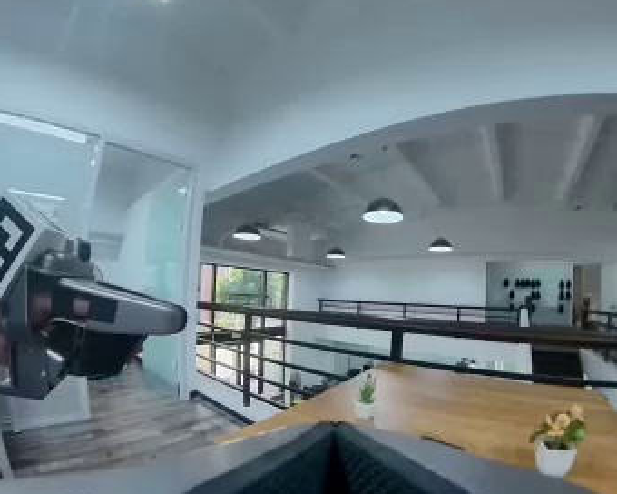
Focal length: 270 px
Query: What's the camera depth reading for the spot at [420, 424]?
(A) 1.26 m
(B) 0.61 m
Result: B
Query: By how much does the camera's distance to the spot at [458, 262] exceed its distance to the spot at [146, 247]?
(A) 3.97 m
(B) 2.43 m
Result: B
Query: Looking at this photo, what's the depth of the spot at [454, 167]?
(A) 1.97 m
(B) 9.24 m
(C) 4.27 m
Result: C
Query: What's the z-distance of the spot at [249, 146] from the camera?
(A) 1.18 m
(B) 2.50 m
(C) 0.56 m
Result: B
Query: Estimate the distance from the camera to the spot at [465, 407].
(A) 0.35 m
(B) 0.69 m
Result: B
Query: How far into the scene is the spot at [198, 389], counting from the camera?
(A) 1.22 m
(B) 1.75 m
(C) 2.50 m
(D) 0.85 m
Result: C
